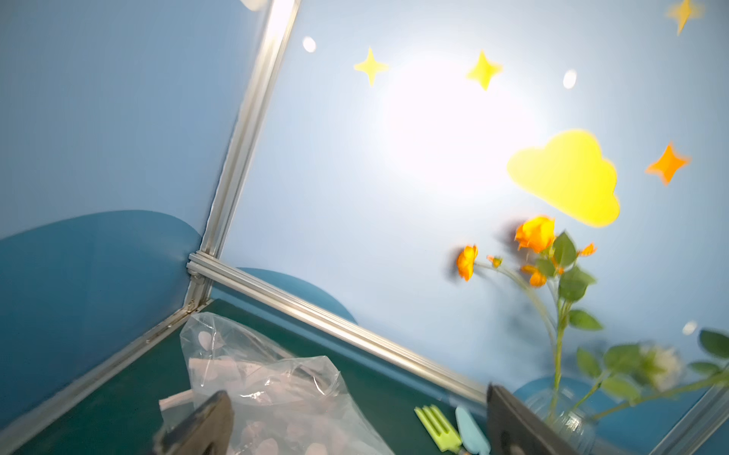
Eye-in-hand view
d(the surface at (287, 349), the surface at (299, 38)) (mm): 521
measured depth of the surface at (133, 217) (mm): 345
viewer distance to the surface at (234, 67) (mm): 411
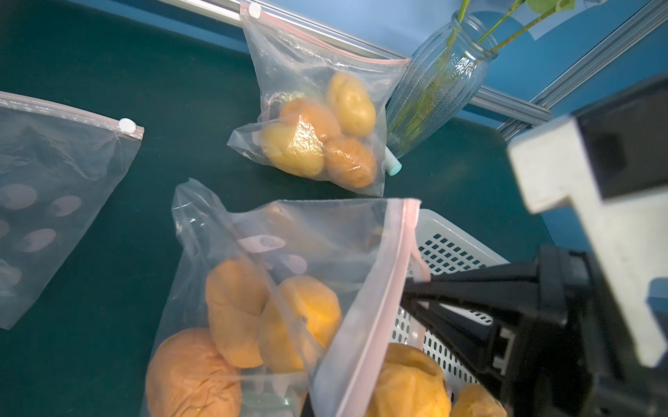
d(the surface at (372, 56), the surface at (221, 131)) (mm): 287
measured depth of the surface at (303, 175) (mm): 313
viewer distance to the surface at (221, 131) (mm): 315
